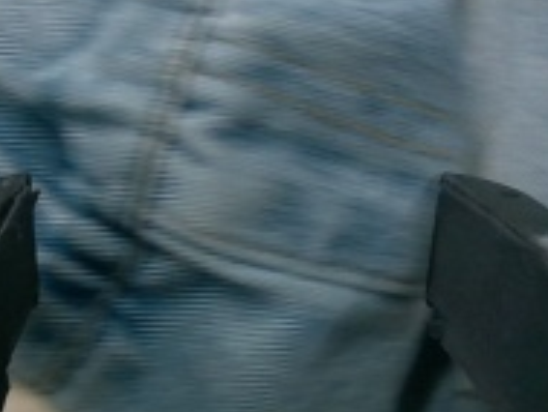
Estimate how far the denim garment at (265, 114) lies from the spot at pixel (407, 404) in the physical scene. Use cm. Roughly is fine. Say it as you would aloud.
five centimetres
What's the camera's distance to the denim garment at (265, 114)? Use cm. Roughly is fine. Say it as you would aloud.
nine centimetres
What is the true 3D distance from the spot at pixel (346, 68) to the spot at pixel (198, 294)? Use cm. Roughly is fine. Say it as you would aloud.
four centimetres
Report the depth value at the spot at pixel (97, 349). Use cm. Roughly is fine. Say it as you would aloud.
ten centimetres
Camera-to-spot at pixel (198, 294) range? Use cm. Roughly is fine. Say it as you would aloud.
nine centimetres
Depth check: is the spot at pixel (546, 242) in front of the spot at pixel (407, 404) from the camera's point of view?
yep
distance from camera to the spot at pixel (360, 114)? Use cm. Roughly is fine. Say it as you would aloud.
ten centimetres
